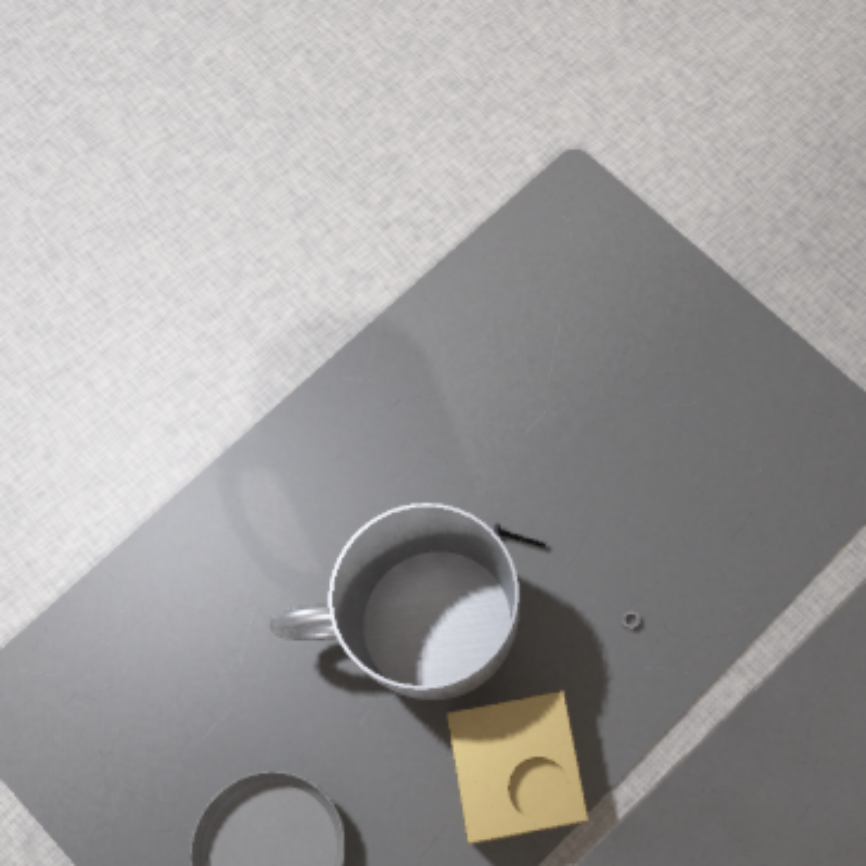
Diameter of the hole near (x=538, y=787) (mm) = 33
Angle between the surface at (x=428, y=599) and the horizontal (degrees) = 0
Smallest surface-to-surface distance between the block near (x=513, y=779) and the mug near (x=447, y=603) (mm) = 8
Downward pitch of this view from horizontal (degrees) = 69
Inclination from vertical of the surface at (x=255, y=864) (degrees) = 90
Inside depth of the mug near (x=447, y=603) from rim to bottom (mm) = 79
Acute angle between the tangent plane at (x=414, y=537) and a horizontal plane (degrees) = 86
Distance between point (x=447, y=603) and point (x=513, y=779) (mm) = 112
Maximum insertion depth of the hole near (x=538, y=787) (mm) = 9
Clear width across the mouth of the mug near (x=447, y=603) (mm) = 96
